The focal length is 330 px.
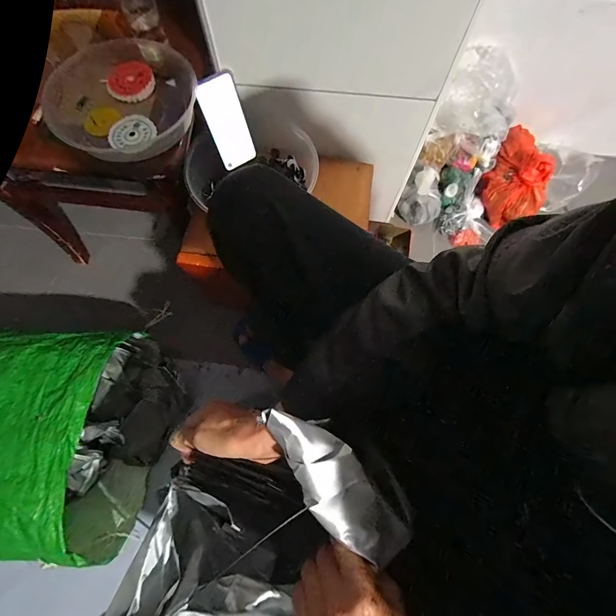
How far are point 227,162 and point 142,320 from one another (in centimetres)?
48.3

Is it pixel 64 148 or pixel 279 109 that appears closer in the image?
pixel 64 148

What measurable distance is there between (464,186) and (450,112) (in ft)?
0.645

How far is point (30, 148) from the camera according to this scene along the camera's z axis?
489 millimetres

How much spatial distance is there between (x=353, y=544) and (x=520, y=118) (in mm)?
1287

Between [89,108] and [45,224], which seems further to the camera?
[45,224]

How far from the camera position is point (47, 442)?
55.0 centimetres

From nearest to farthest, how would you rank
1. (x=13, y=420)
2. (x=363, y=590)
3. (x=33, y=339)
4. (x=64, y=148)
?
(x=363, y=590) → (x=64, y=148) → (x=13, y=420) → (x=33, y=339)

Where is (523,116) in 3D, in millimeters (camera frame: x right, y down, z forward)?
(680, -605, 1046)

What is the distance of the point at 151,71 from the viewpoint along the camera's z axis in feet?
1.788

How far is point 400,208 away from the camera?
929 millimetres

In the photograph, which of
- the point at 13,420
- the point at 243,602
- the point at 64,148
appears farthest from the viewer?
the point at 13,420

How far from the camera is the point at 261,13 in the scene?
49.5cm

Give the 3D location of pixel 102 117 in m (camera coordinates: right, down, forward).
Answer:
(-0.330, -0.305, 0.533)

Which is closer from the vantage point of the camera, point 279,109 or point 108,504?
point 279,109

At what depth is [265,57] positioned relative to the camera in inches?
21.33

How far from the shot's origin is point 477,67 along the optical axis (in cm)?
76.1

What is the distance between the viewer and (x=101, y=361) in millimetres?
616

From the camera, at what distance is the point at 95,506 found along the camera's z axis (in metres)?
0.702

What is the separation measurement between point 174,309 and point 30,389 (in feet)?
1.144

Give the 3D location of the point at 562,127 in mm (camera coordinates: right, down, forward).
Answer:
(820, -580, 1068)

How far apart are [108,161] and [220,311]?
0.463m

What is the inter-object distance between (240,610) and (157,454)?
0.531m
